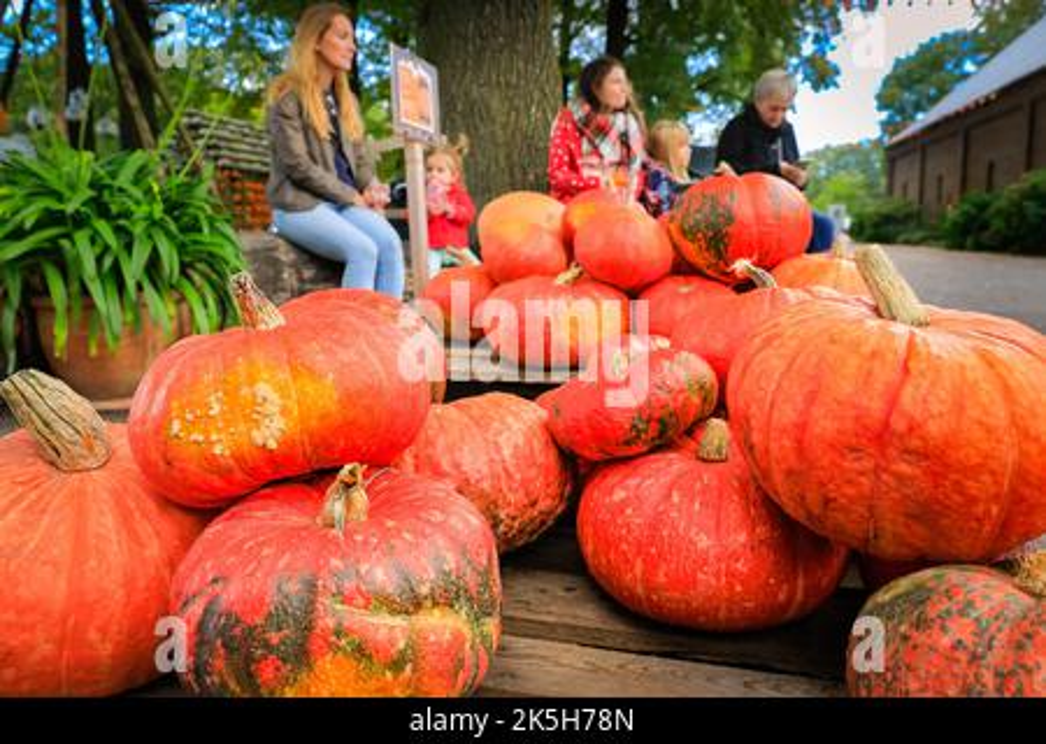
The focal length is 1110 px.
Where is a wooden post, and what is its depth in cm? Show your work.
Location: (417, 212)
Opposite edges: (414, 140), (419, 296)
Apparent span = √((419 − 414)² + (296 − 140)²) = 156 px
True span ≈ 61.8 cm
Depth = focal length × true span / apparent span = 1110 × 61.8 / 156 = 439.7 cm
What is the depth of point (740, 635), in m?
2.50
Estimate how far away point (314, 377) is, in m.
2.33
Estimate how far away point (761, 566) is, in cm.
244.2
